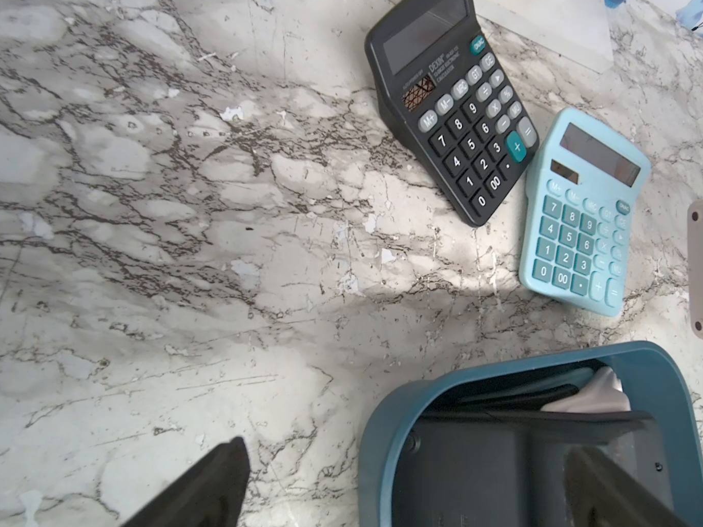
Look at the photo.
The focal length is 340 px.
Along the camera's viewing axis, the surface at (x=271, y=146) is 223mm out.
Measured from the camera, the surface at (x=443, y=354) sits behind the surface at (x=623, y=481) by 166mm.
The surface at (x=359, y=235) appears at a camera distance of 229mm.
